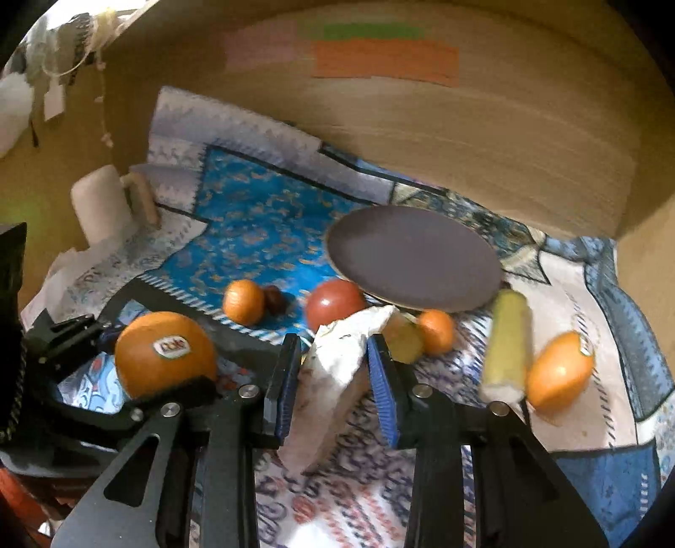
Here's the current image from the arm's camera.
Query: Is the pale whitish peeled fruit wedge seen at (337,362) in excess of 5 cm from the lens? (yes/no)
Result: Yes.
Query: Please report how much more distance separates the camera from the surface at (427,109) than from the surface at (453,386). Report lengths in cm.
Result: Something like 11.8 cm.
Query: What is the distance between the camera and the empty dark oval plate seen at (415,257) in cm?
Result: Roughly 27.5 cm.
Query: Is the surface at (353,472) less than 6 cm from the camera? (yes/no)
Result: No.
